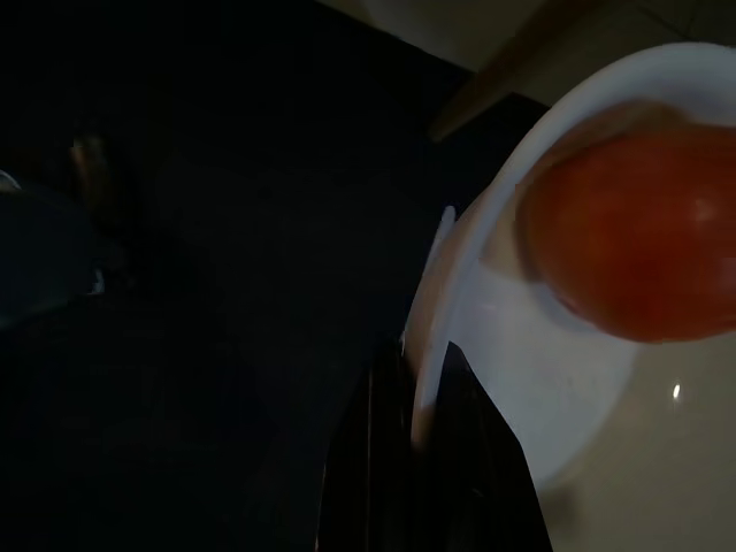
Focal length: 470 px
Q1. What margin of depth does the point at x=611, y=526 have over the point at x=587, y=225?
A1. It's 3.5 cm farther away.

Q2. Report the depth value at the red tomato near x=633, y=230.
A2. Depth: 10.3 cm.

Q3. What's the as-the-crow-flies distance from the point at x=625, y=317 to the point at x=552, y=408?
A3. My estimate is 5.0 cm.

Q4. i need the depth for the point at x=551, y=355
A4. Close to 14.3 cm.

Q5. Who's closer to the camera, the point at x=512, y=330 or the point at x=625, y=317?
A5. The point at x=625, y=317.

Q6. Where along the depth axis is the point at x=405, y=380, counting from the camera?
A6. I'd say 8.1 cm.

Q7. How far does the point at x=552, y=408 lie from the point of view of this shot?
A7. Approximately 14.7 cm.

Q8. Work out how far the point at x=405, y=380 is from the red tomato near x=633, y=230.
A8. Roughly 6.4 cm.

